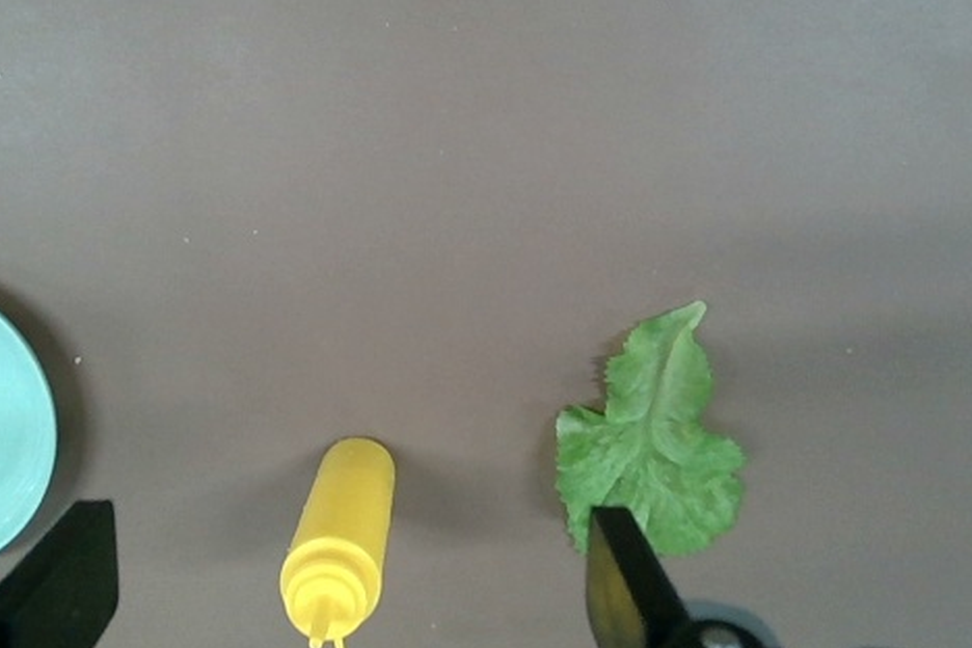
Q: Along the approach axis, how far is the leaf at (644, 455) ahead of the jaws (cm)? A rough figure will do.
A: 31 cm.
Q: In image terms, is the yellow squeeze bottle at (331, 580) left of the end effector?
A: Yes.
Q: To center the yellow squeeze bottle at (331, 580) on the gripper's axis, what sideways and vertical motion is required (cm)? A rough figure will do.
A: Left 2 cm, then down 12 cm.
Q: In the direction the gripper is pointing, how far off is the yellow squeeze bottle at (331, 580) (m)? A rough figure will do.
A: 0.18 m.
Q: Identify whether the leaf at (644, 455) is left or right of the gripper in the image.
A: Right.
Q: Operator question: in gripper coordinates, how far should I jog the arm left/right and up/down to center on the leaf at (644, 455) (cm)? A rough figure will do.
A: Right 15 cm, then down 11 cm.
